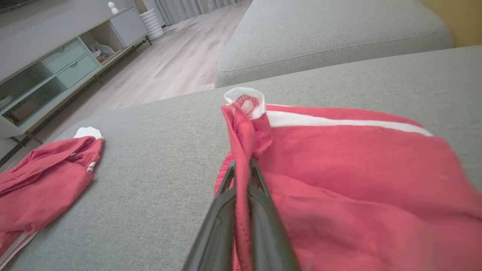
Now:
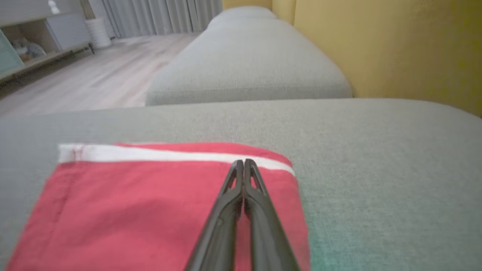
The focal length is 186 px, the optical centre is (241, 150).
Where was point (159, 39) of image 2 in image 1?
[205, 18]
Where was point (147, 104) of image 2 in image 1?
[218, 86]
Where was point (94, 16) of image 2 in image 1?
[146, 8]
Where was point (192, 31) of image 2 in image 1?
[236, 1]
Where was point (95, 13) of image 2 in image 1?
[146, 5]
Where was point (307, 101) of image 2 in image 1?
[406, 57]
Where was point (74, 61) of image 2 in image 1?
[137, 56]
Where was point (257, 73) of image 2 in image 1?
[330, 33]
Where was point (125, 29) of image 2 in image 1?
[173, 15]
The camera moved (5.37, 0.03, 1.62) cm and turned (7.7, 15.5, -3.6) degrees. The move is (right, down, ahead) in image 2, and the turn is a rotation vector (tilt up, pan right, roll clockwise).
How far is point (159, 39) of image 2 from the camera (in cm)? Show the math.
Same point in image 1: (205, 18)
Lens distortion: small
Corrected for the turn = (205, 18) rotated by (-7.7, -15.5, 3.6) degrees = (162, 40)
Disparity in x = 162 − 159 = 3 px, too small to triangulate
Estimated depth ≈ 277.3 cm
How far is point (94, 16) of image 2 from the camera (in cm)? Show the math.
Same point in image 1: (146, 8)
Lens distortion: too large to triangulate
Estimated depth ≈ 242.9 cm
